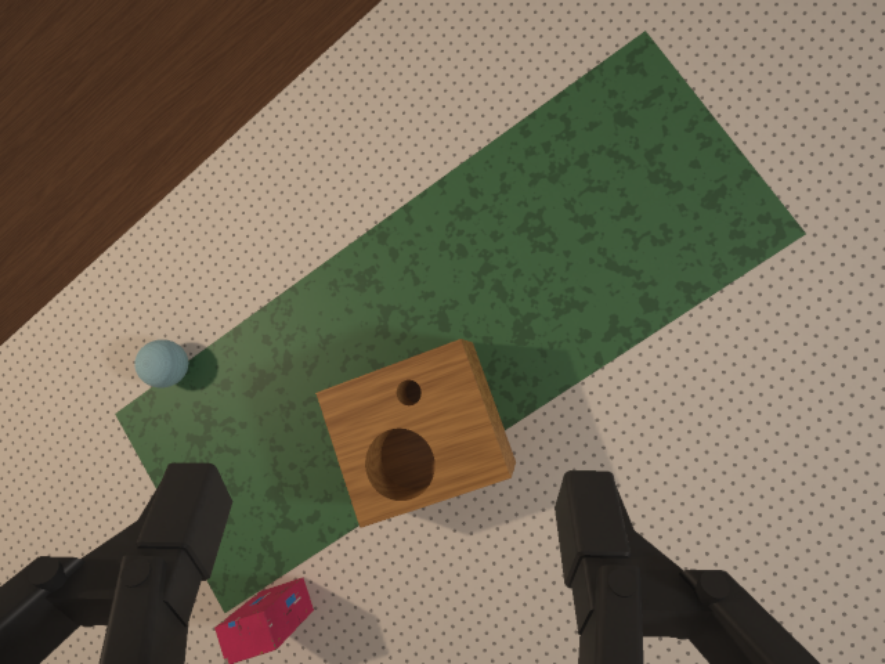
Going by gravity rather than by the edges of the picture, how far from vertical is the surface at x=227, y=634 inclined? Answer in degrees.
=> 90
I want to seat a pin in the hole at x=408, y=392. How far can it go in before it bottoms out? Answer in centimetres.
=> 2.9
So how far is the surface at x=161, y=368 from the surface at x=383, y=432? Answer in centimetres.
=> 21.1
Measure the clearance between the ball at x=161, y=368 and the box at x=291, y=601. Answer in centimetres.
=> 19.6
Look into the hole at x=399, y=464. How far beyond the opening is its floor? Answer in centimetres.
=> 4.2
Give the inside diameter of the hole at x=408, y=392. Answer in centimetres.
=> 1.9
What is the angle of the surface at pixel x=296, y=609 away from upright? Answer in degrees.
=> 0
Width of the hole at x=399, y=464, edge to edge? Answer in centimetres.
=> 5.2
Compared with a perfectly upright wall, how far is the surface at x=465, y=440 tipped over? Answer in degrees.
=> 90
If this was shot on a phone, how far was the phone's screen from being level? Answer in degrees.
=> 11
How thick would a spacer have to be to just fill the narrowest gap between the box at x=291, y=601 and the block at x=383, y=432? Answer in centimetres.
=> 9.7
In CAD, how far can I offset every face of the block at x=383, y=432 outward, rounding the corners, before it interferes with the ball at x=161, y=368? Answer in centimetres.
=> 14.4
